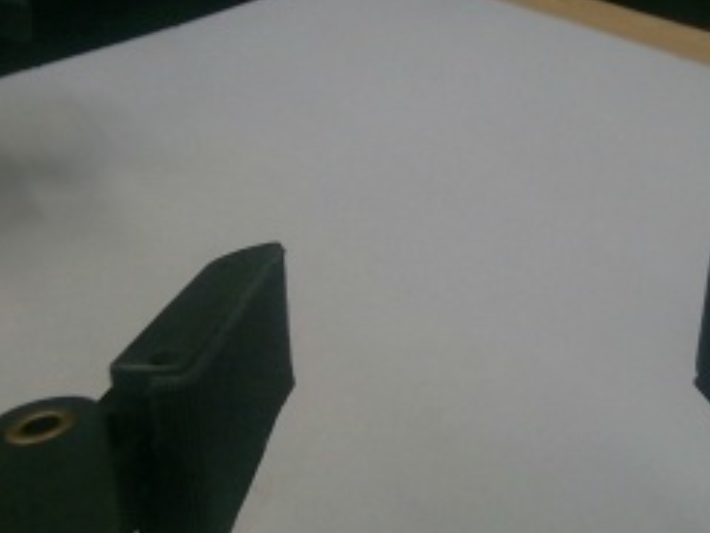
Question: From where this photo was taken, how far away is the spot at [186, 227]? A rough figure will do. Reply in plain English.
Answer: That's 374 mm.

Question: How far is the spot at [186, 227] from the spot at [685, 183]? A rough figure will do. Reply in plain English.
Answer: About 286 mm, straight-line.

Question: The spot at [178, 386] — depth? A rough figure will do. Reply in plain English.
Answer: Estimated at 66 mm.

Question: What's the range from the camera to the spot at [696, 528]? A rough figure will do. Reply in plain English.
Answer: Maybe 205 mm.

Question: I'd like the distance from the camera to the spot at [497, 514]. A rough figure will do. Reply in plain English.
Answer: I'd estimate 221 mm.

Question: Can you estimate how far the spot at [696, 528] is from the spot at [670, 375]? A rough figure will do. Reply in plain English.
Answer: It comes to 64 mm.

